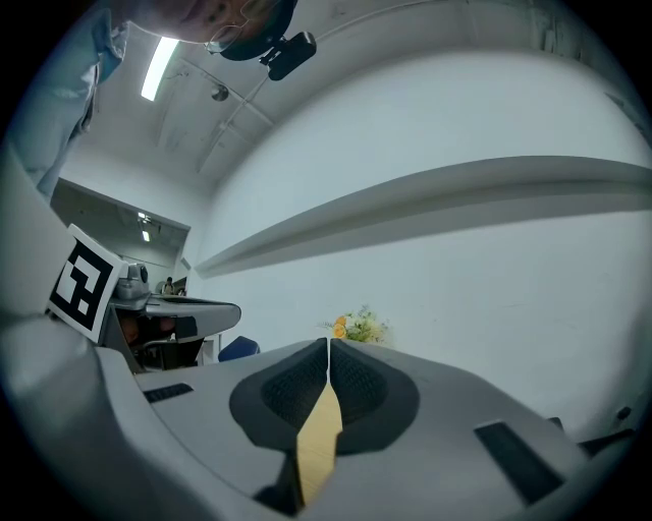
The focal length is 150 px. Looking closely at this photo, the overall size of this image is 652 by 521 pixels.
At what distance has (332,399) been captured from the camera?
46.6 cm

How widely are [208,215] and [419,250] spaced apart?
10.122 feet

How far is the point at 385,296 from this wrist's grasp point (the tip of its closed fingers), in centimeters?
54.6

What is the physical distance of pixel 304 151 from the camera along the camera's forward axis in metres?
0.898

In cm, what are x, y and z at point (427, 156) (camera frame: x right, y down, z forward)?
(36.1, -37.6, 43.7)

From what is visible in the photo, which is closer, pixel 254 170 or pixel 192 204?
pixel 254 170

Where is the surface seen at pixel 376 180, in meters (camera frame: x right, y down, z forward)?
(0.186, -0.302, 0.534)

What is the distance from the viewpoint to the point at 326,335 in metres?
0.681

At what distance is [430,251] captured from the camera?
534 mm

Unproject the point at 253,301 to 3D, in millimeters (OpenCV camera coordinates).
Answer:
(-566, 321, 1080)

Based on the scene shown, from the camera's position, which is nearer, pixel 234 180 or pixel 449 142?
pixel 449 142

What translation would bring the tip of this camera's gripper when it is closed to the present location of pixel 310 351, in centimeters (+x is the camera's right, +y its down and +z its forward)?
(-0.4, 0.6, -1.7)

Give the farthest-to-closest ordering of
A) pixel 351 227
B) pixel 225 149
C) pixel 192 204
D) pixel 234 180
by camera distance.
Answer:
pixel 192 204 > pixel 225 149 > pixel 234 180 > pixel 351 227

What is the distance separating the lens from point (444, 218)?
52.9 centimetres

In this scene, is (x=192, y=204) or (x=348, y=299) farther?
(x=192, y=204)

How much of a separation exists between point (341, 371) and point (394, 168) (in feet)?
2.084

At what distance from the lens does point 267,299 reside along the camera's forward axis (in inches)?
38.81

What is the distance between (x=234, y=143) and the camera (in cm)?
188.0

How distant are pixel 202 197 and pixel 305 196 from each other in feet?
9.670

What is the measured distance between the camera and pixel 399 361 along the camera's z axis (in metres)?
0.070

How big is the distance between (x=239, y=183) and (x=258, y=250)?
0.973 m

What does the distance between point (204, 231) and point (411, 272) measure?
9.380ft

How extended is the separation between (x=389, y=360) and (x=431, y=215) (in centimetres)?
67.9

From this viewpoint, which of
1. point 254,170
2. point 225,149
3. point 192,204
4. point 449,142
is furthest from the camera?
point 192,204

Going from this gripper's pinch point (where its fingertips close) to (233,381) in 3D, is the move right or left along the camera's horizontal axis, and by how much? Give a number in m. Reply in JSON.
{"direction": "left", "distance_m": 0.035}

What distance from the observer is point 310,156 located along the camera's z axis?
2.742 feet

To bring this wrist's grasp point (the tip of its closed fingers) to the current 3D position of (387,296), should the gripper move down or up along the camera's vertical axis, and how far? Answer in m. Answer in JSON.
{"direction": "down", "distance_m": 0.096}
